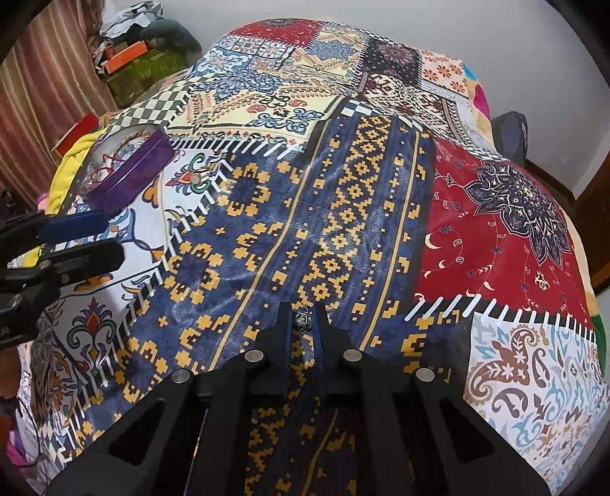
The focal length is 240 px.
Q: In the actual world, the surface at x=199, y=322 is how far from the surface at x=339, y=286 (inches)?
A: 3.2 inches
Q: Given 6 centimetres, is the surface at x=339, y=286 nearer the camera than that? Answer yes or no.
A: No
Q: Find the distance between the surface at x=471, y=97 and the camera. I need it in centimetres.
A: 36.3 centimetres
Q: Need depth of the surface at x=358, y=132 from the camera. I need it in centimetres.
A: 15.9 centimetres
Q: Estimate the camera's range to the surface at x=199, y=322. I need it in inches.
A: 4.7 inches
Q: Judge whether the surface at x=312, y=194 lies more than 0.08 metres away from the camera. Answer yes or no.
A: Yes
